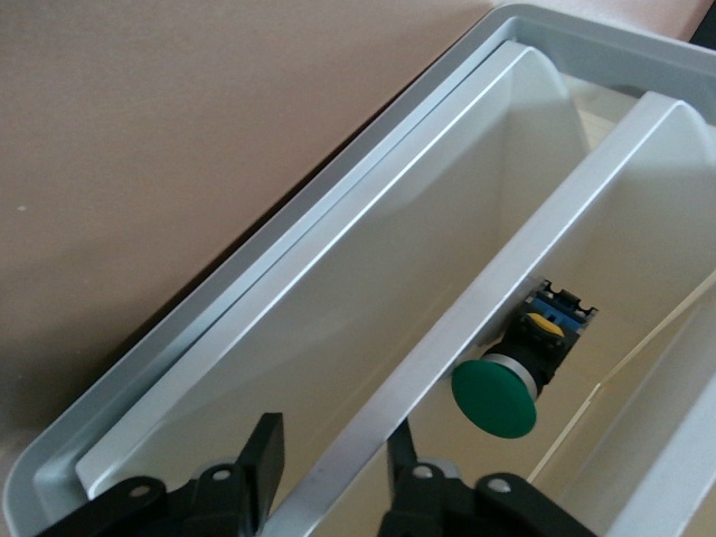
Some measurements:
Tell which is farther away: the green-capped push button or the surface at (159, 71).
The green-capped push button
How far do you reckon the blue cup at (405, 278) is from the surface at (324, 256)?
Not in frame
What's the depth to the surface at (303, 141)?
16.2 centimeters
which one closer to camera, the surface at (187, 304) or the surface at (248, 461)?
The surface at (248, 461)
